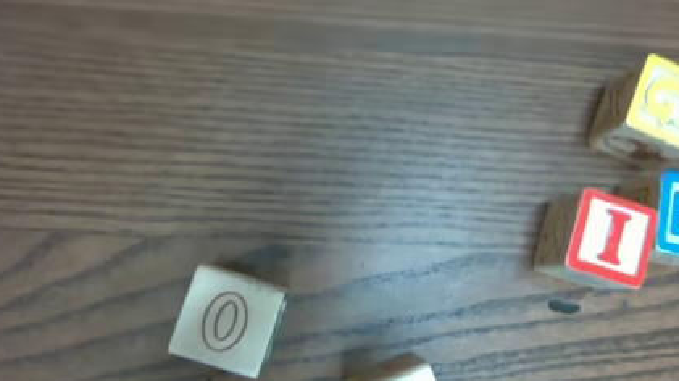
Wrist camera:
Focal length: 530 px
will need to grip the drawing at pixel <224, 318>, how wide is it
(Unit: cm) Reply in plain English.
The drawing at pixel <224, 318> measures 1.4 cm across.
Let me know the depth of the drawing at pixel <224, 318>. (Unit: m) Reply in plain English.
The drawing at pixel <224, 318> appears at a camera distance of 0.169 m.
